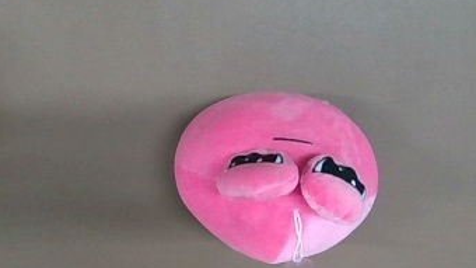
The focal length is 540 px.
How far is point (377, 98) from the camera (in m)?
0.556
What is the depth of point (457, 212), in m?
0.583
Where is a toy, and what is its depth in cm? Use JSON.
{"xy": [275, 170], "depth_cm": 40.0}
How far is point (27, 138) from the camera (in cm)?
58.8
